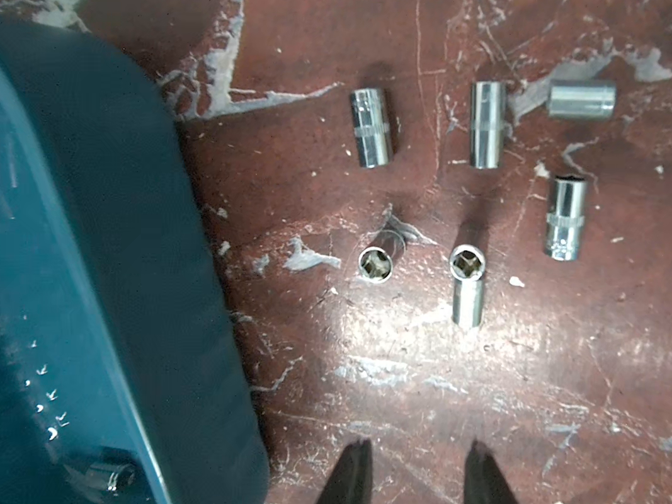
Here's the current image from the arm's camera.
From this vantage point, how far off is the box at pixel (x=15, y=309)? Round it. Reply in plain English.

Looks like 26cm.

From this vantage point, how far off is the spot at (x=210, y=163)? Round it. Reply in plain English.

Looks like 19cm.

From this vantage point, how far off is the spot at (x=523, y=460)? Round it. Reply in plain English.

Looks like 18cm.

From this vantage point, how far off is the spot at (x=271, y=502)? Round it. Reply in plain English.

Looks like 24cm.

